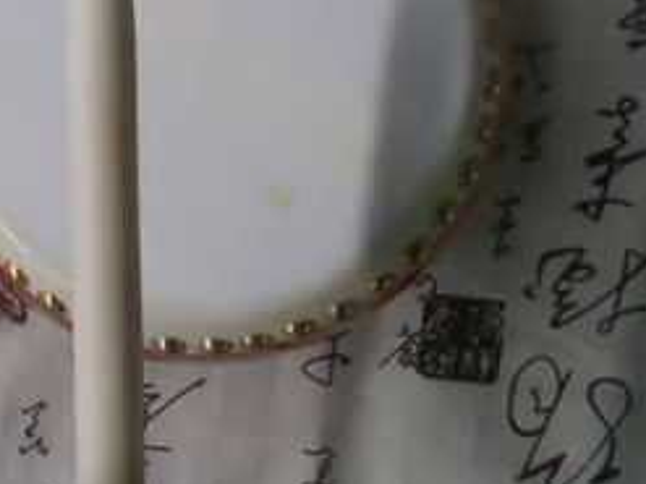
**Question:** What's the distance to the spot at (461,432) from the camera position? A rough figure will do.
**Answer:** around 442 millimeters

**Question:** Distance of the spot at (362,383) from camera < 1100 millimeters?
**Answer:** yes

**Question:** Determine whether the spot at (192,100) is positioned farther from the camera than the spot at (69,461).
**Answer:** no

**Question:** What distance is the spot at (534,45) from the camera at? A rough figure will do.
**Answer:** around 436 millimeters

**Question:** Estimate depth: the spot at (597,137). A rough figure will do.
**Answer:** around 440 millimeters

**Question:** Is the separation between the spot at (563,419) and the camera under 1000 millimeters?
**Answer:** yes

